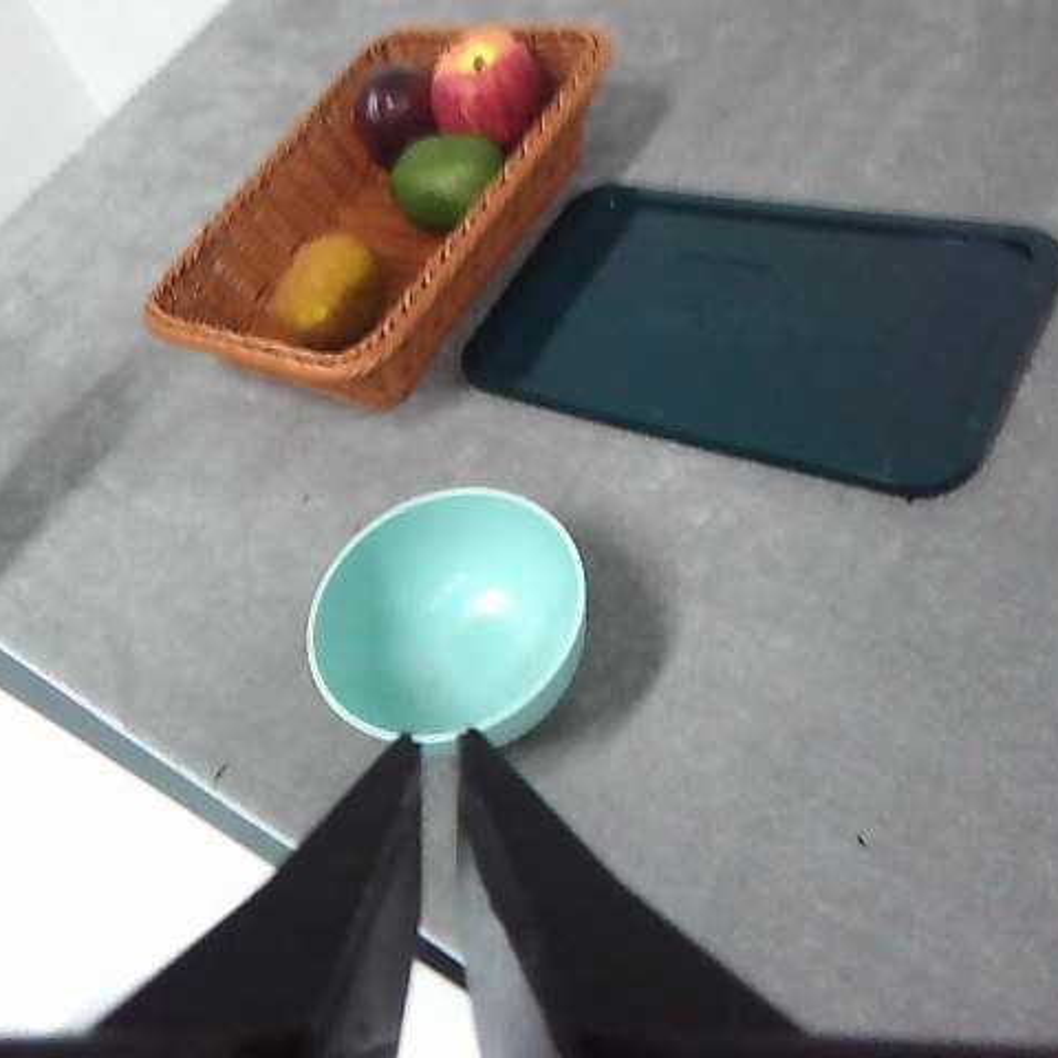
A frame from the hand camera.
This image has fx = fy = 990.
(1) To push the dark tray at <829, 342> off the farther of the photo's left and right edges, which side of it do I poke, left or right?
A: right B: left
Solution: A
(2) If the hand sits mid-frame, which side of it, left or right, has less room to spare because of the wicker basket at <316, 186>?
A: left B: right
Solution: A
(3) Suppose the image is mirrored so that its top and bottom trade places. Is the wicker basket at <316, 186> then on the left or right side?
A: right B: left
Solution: B
